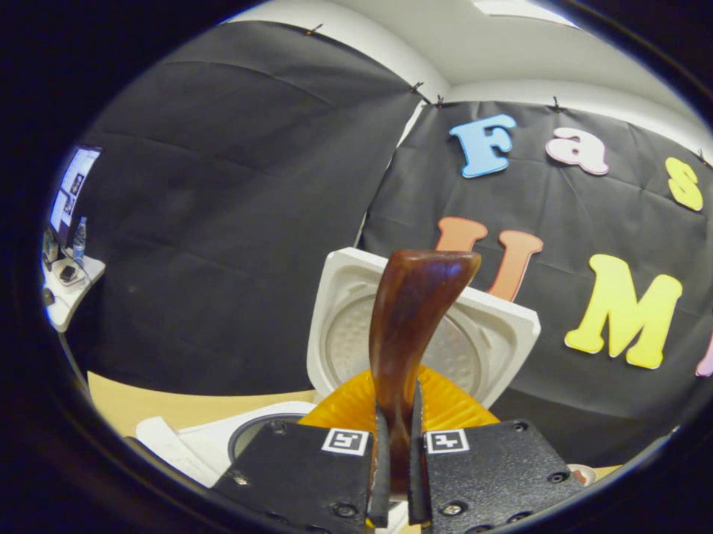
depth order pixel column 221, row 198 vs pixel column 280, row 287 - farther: Pixel column 280, row 287
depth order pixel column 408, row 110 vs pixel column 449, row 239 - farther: Pixel column 408, row 110
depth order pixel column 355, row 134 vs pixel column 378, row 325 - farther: Pixel column 355, row 134
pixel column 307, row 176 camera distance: 0.756 m
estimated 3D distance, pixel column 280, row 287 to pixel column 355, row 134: 0.704 m
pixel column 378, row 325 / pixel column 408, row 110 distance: 1.193 m
